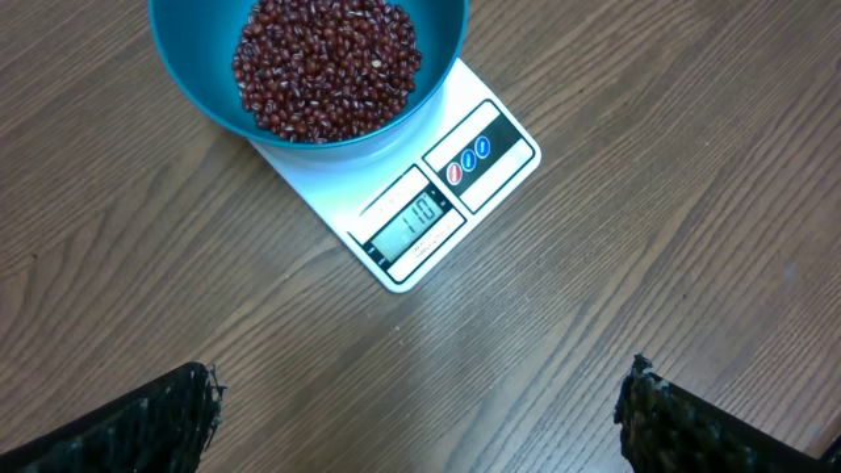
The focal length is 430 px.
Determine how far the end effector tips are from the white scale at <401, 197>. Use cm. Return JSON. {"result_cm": 21.3}
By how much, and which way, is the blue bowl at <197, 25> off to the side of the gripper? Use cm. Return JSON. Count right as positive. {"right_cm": -13.2}
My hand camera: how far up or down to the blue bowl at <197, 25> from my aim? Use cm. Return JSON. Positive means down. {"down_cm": -7.5}
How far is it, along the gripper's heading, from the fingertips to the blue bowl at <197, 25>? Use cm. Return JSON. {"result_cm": 20.6}
